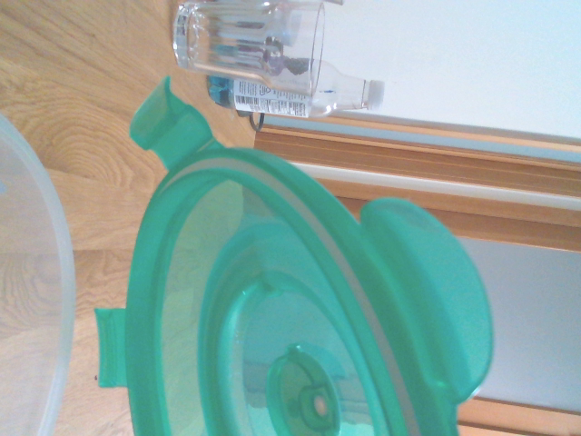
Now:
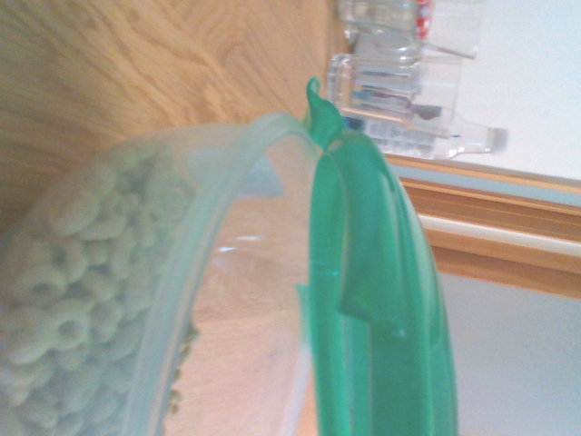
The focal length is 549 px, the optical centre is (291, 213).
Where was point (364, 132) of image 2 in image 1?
[231, 90]
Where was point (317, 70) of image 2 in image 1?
[153, 21]
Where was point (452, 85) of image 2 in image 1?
[315, 36]
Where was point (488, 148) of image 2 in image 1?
[364, 103]
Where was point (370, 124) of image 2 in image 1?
[238, 82]
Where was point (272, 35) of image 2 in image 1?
out of view
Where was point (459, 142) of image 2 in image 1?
[334, 97]
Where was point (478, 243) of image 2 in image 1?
[390, 192]
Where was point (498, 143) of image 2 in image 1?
[373, 98]
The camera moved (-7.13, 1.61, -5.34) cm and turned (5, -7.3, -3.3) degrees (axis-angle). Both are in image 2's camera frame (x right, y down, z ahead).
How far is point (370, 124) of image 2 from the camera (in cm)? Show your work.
Same point in image 1: (238, 82)
Lens distortion: small
Without the rotation = (238, 82) rotated by (-5, 7.3, 3.3) degrees = (315, 131)
Parallax in x = 315 − 370 = -55 px
Pixels from centre = 315 − 291 = 24 px
Depth = (focal length × move right − pixels from centre × move ahead) ÷ parallax = (549 × (-7.13) − 24 × (-5.34)) ÷ (-55) = (-3914.37 − (-128.16)) ÷ (-55) = -3786.21 ÷ (-55) = 68.8 cm
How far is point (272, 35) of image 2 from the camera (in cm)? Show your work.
Same point in image 1: out of view, so can't triangulate
Depth by eye ≈ 39.0 cm
